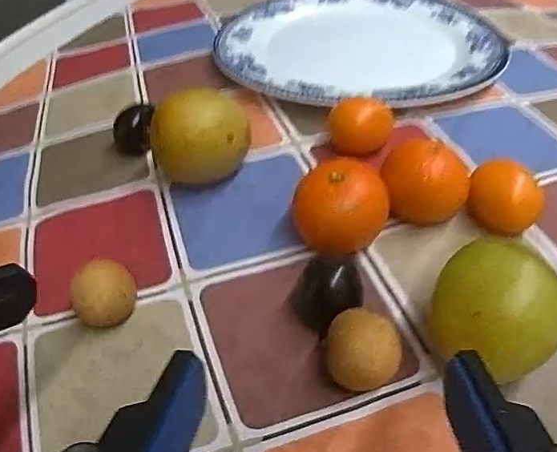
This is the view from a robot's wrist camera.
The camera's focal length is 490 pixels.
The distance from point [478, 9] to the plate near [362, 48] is 16.5 cm.
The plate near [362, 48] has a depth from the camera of 34.3 cm.
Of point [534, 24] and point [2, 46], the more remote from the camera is point [2, 46].
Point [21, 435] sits 15.6 cm from the camera.
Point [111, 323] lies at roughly 18.3 cm from the camera.
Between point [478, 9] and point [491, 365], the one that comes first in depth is point [491, 365].
